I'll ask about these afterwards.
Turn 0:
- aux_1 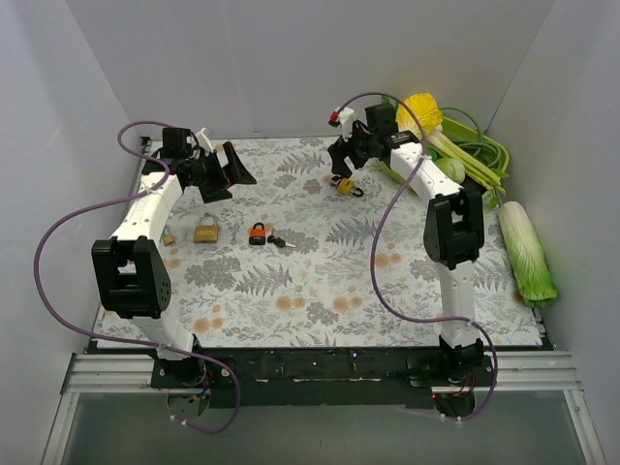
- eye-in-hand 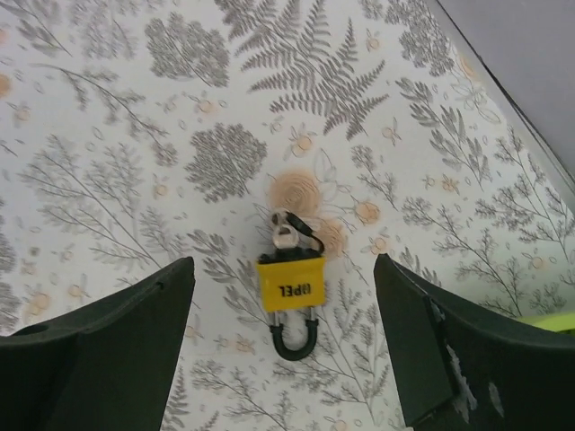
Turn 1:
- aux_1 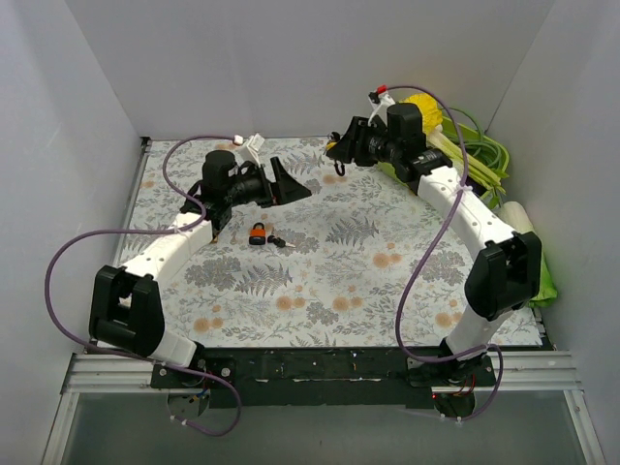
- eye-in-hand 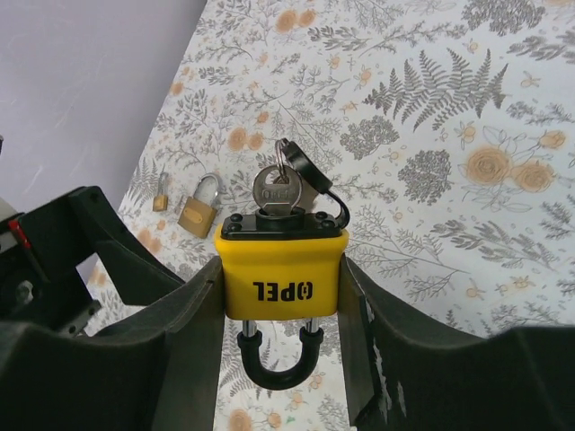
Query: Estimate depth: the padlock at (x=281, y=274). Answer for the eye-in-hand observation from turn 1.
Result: About 127 mm
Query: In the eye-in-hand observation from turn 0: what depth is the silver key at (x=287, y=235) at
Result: About 251 mm
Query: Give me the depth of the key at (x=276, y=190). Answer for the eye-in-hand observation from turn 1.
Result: About 140 mm
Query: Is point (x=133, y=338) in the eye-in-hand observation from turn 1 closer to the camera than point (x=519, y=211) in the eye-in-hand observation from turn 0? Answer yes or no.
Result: Yes
